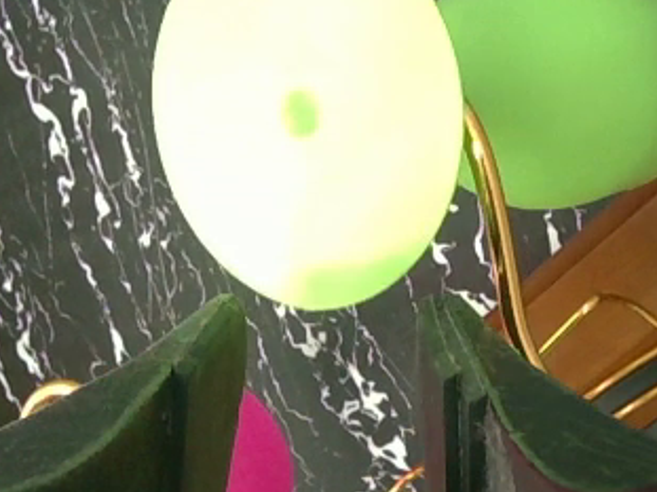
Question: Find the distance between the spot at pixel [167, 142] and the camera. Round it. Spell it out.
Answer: seventeen centimetres

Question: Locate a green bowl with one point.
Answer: [584, 77]

